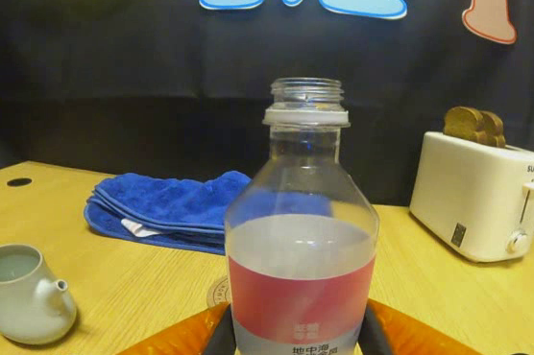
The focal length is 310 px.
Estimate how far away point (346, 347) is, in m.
0.101
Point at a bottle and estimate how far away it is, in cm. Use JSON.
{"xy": [303, 216], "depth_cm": 8.9}
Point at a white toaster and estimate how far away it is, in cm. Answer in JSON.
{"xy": [481, 182], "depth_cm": 31.9}
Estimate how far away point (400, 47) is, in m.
0.469
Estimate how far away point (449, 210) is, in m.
0.380
